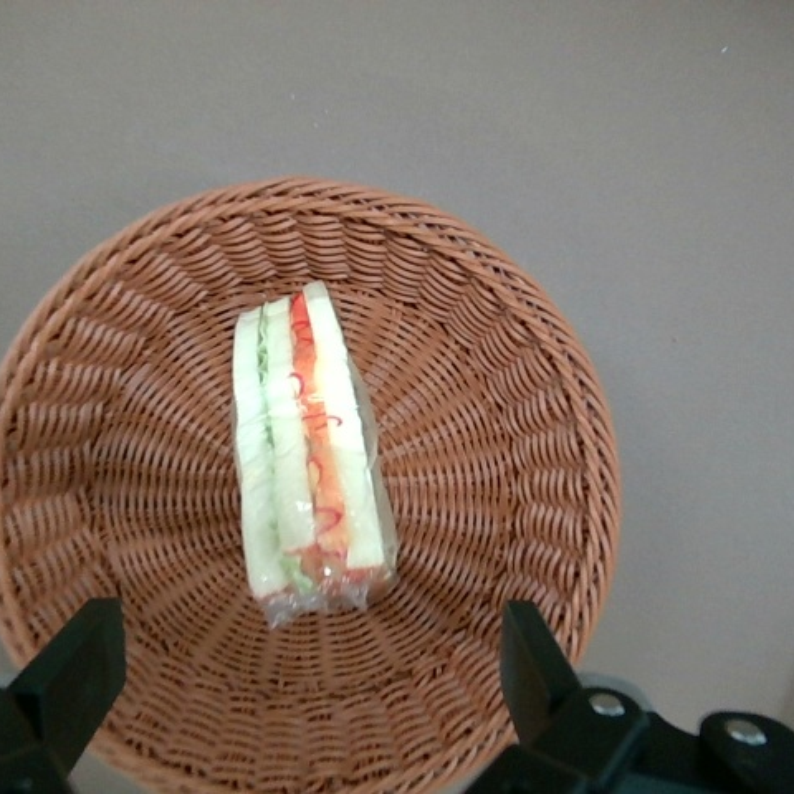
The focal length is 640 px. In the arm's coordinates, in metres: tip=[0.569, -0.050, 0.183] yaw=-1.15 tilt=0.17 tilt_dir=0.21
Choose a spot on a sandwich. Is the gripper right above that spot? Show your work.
Sandwich: at (308, 465)
Spot straight below the gripper: (323, 557)
Error right in the picture: about -0.005 m
Error up in the picture: about 0.030 m
Picture right, in the arm's axes = (cos(yaw), sin(yaw)) = (cos(-1.15), sin(-1.15)) = (0.408, -0.913)
Picture up, in the arm's axes = (-sin(yaw), cos(yaw)) = (0.913, 0.408)
Move = error right * picture right + error up * picture up = -0.005 * (0.408, -0.913) + 0.030 * (0.913, 0.408) = (0.025, 0.017) m
Target = tip + move = (0.569, -0.050) + (0.025, 0.017) = (0.594, -0.033) m
Distance to move = sqrt(0.025^2 + 0.017^2) = 0.030 m
Lined up (within 0.02 m)? 0.030 >= 0.02, so no
